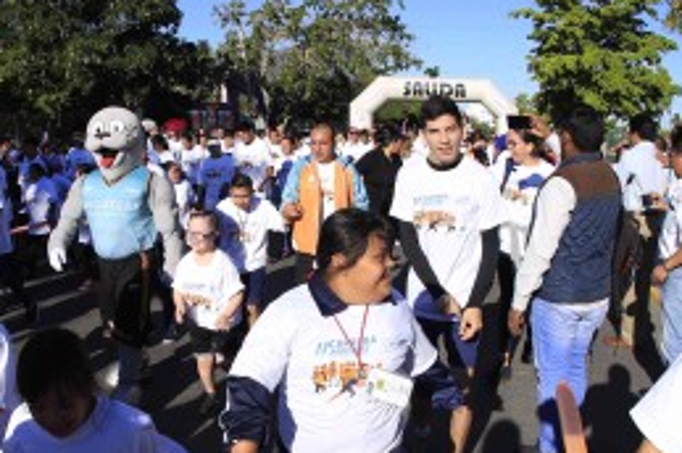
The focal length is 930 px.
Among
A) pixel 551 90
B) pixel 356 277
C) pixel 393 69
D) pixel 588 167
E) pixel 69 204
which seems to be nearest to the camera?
pixel 356 277

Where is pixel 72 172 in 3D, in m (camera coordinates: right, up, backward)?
(-4.47, 0.91, -15.14)

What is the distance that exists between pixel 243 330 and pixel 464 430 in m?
2.82

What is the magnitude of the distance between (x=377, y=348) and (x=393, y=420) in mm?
316

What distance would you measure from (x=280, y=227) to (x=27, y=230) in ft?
17.9

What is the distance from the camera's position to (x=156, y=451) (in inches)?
128

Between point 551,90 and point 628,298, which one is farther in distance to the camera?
point 551,90

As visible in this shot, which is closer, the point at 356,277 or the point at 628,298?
the point at 356,277

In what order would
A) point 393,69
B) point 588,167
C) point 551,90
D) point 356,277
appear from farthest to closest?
point 393,69 → point 551,90 → point 588,167 → point 356,277

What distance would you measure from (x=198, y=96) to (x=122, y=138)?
3508 cm

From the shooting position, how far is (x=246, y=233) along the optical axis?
821 cm

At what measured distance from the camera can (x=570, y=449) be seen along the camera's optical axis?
3412 millimetres

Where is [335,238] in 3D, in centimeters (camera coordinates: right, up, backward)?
(-3, -5, -365)

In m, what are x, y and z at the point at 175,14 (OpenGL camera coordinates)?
(-6.73, 8.46, -37.71)

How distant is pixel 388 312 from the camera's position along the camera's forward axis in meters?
3.72

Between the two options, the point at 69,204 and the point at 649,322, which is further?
the point at 649,322

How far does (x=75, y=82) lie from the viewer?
34.6 metres

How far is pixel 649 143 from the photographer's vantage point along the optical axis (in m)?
10.6

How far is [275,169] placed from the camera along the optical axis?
58.2 ft

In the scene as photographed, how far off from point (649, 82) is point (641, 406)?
1395 inches

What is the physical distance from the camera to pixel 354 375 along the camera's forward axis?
11.9 ft

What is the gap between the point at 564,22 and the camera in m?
35.0

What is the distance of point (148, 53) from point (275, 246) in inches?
866
